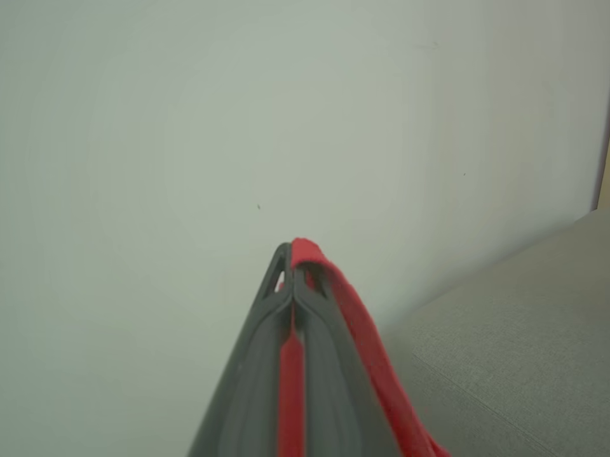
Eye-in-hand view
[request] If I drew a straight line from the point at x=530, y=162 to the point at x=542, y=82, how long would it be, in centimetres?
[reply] It's about 22.9 centimetres.
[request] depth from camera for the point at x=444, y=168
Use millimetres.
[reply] 768 millimetres, roughly.
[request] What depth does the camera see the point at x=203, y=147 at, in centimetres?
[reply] It's 46.0 centimetres away.
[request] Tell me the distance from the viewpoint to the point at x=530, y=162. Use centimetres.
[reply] Depth: 98.2 centimetres.
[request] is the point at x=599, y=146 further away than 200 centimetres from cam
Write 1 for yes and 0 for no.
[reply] 0
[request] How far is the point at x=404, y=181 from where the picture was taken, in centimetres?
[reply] About 71.6 centimetres from the camera.
